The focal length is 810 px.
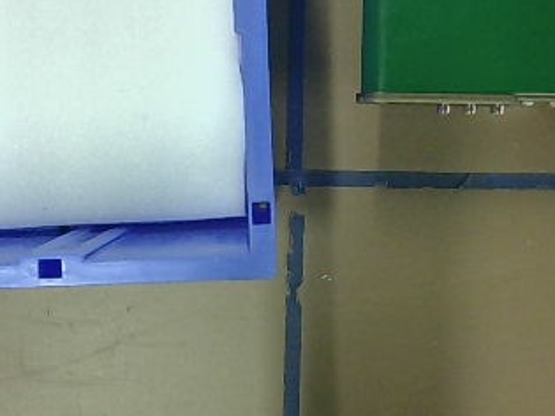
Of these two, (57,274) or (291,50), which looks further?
(291,50)

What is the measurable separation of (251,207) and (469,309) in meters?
0.200

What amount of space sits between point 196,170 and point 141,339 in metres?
0.115

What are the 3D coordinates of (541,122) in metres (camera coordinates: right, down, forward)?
(0.160, -0.052, 0.498)

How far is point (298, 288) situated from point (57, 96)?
18.4 centimetres

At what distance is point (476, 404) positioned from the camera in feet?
1.667

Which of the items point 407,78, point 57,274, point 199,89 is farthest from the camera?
point 199,89

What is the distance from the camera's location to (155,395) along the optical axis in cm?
50.5

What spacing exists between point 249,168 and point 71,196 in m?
0.145

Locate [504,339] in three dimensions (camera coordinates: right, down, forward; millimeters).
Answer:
(140, 81, 506)

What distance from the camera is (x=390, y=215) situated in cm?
50.0

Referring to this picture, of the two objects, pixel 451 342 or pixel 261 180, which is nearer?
pixel 261 180

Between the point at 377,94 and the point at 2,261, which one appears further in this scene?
the point at 377,94

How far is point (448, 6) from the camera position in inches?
16.58

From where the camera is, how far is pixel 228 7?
46.5 cm

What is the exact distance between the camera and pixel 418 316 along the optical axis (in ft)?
1.655

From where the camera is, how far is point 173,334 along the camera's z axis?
50.3 centimetres

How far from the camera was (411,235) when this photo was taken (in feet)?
1.644

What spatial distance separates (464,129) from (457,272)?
87mm

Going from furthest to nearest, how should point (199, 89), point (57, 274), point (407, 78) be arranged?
point (199, 89)
point (407, 78)
point (57, 274)

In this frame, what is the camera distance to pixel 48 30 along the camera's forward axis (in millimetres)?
463

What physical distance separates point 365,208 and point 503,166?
0.087 meters

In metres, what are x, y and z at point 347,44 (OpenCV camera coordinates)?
(0.043, -0.099, 0.493)
